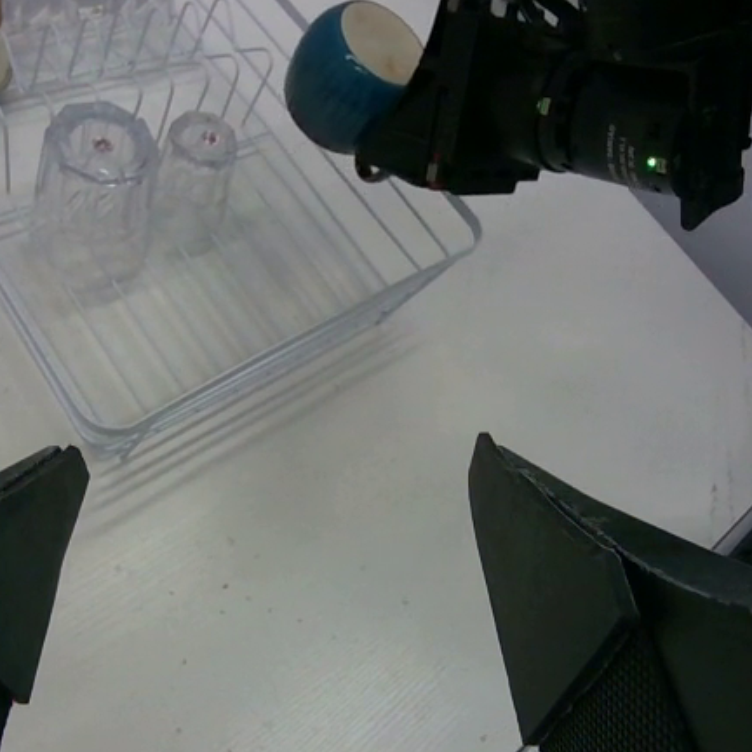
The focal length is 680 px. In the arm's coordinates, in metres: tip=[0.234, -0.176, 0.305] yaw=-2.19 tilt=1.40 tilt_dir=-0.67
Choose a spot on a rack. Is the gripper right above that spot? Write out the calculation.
Rack: pixel (261, 376)
Spot straight below the gripper: (138, 679)
Error right in the picture ≈ 0.063 m
Error up in the picture ≈ 0.207 m
Picture right, in the arm's axes = (cos(yaw), sin(yaw)) = (cos(-2.19), sin(-2.19)) = (-0.580, -0.814)
Picture up, in the arm's axes = (-sin(yaw), cos(yaw)) = (0.814, -0.580)
Move = error right × picture right + error up × picture up = 0.063 × (-0.580, -0.814) + 0.207 × (0.814, -0.580) = (0.132, -0.171) m
Target = tip + move = (0.234, -0.176) + (0.132, -0.171) = (0.366, -0.347) m
Distance to move = √(0.132² + (-0.171)²) = 0.216 m
Lined up (within 0.02 m)? 0.216 ≥ 0.02, so no
